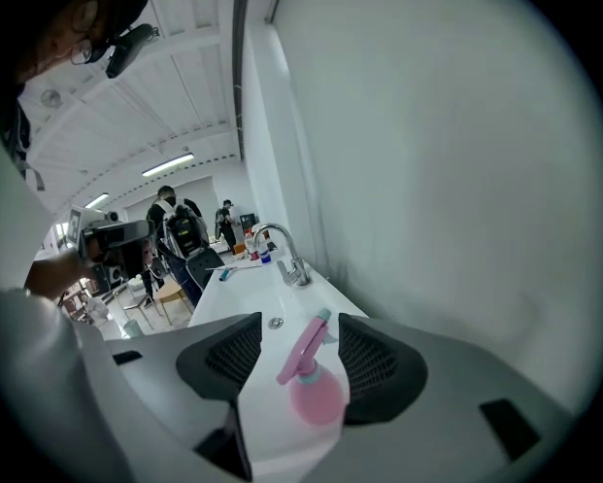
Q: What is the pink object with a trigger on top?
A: It is a spray bottle.
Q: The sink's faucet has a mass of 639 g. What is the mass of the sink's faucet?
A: The faucet's mass is 639 g.
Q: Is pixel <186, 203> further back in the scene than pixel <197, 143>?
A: No
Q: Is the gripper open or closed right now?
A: The gripper is open, with its two black fingers apart.
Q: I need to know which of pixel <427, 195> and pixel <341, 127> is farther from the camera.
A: Pixel <341, 127>
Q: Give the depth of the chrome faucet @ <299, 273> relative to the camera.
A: 53.5 centimeters
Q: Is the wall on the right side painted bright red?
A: No, the wall on the right is a pale, whitish colour.
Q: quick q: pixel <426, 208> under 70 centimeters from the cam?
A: Yes
